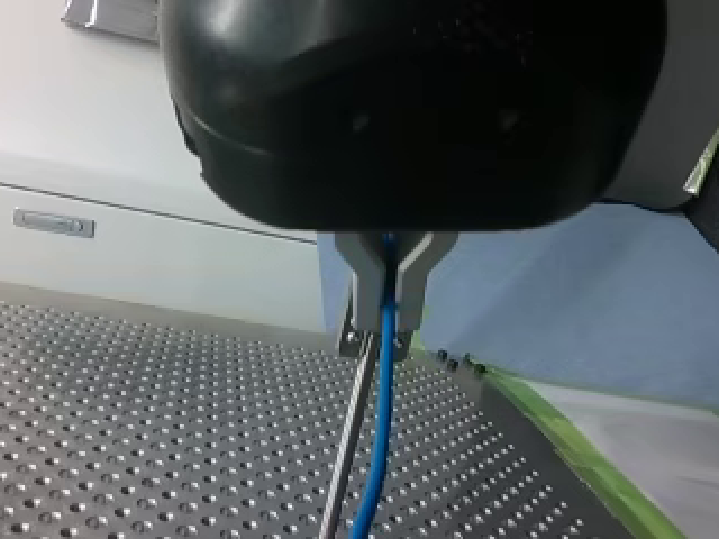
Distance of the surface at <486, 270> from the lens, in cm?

104.3

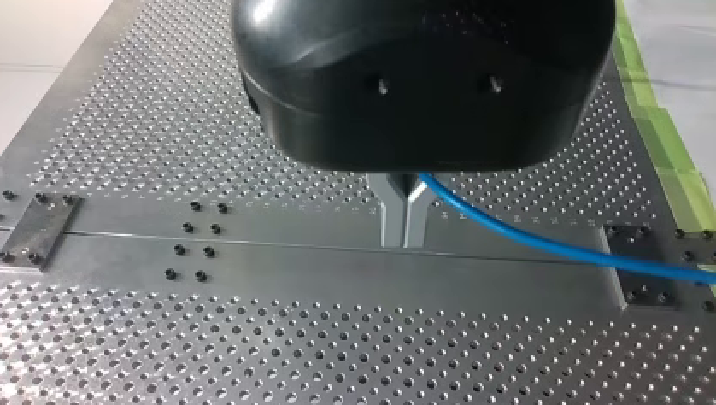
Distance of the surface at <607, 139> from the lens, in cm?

65.6

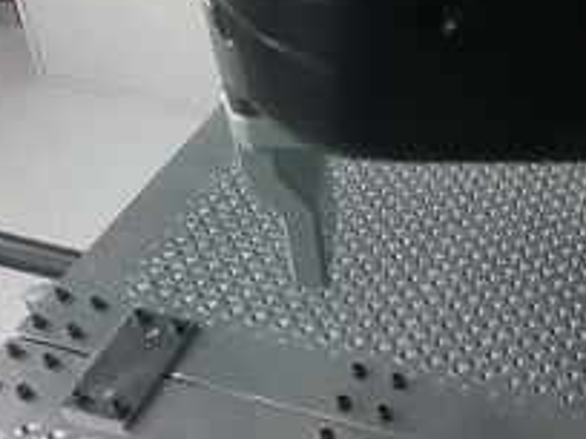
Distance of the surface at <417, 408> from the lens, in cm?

59.2

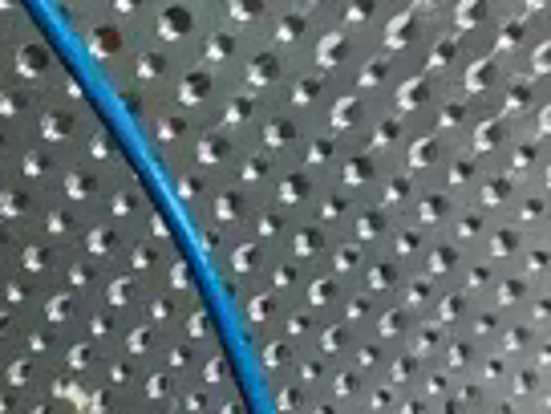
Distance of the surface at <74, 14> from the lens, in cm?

33.2

